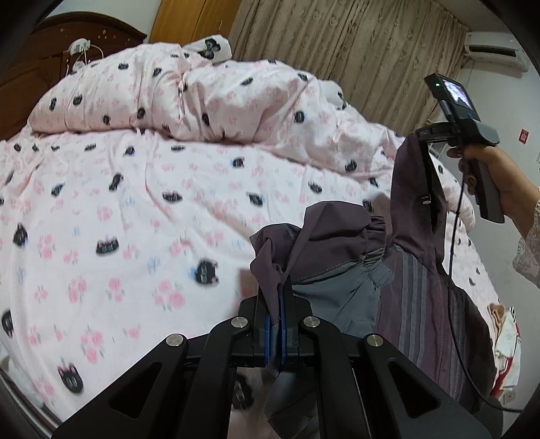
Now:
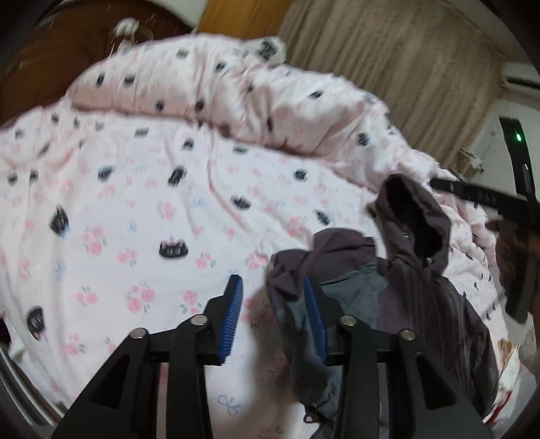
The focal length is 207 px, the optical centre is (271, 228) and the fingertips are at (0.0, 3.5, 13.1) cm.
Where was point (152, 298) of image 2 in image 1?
[85, 288]
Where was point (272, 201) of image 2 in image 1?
[200, 190]
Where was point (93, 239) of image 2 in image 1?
[45, 246]
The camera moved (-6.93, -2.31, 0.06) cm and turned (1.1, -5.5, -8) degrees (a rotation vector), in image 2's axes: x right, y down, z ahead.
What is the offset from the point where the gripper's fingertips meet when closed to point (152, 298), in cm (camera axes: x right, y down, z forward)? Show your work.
In image 1: (85, 288)
Lens distortion: too large to triangulate
Estimated depth ~ 14.8 cm
Right of the camera ~ -10.0 cm
Down from the camera ~ 5.9 cm
From the fingertips = (right, down, depth) - fingertips = (-10.0, 5.9, 14.8) - (0.0, 3.5, 13.1) = (-10.0, 2.4, 1.7) cm
Between the fingers? no
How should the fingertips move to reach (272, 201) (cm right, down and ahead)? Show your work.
In image 1: (200, 190)
Lens distortion: small
Without the rotation = (200, 190) rotated by (-1.1, 5.5, 8) degrees = (227, 187)
Disparity in x = 227 - 272 = -45 px
Pixels from centre = 227 - 271 = -44 px
Depth = (focal length * move right - pixels from centre * move ahead) / disparity = (207 * (-6.93) - (-44) * 0.06) / (-45) = (-1434.51 - (-2.64)) / (-45) = -1431.87 / (-45) = 31.8 cm
Right of the camera = (x - centre x) * depth / focal length = (272 - 271) * 31.8 / 207 = 0.2 cm
Down from the camera = (y - centre y) * depth / focal length = (201 - 228) * 31.8 / 207 = -4.1 cm
From the fingertips = (right, down, depth) - fingertips = (0.2, -4.1, 31.8) - (0.0, 3.5, 13.1) = (0.2, -7.6, 18.7) cm
Between the fingers? no
